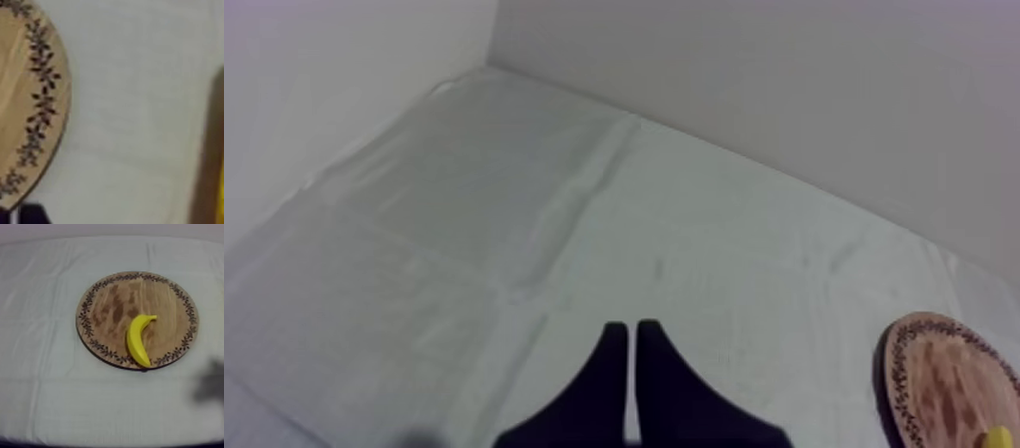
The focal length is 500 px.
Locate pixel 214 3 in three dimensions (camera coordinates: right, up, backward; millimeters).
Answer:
(109, 113, -510)

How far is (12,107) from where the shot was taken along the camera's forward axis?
42.6 centimetres

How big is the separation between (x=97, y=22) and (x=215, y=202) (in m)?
0.206

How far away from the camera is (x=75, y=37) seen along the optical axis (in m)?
0.475

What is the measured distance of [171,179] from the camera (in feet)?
1.372

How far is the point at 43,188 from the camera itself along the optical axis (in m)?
0.404

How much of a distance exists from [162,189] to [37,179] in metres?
0.104

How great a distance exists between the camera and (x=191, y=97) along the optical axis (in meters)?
0.456

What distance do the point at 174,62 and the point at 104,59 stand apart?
0.066 meters

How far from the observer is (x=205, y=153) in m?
0.431

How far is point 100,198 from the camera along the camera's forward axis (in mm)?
405

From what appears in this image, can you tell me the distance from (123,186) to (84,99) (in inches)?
3.39

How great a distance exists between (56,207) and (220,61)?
212 millimetres

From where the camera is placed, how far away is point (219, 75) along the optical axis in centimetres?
46.8

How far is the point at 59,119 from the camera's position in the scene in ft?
1.365

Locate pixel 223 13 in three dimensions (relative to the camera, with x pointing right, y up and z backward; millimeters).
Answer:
(117, 101, -505)

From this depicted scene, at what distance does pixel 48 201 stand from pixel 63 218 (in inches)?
0.74

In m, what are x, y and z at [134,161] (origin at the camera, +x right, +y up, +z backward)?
(0.019, -0.042, -0.422)
